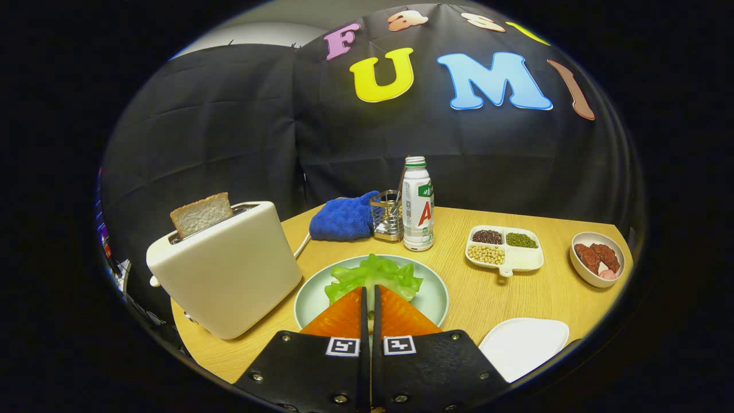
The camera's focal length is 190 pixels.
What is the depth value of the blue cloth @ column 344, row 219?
464 mm.
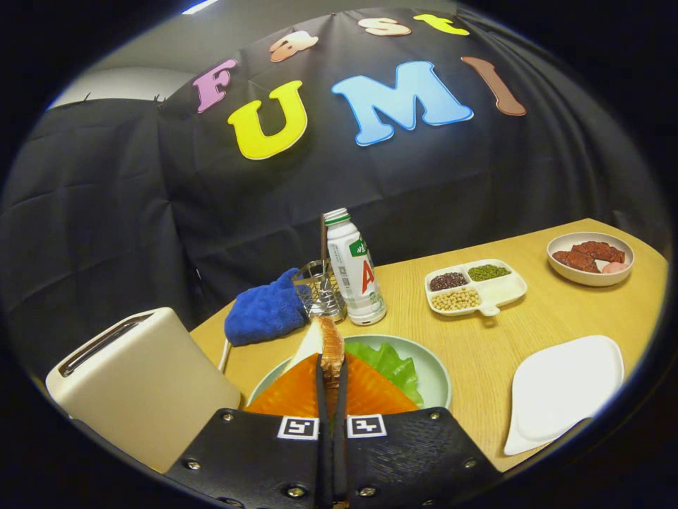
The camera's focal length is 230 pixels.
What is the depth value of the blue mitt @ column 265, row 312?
405 mm.
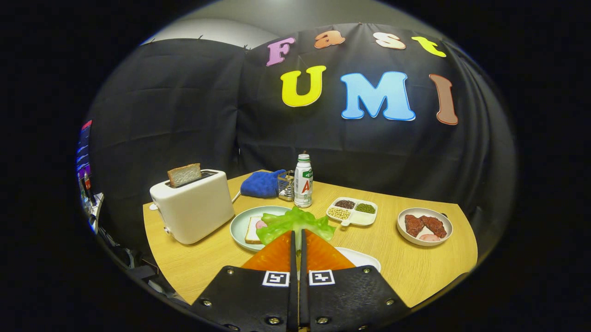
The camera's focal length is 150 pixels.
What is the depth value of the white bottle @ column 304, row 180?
496 mm.
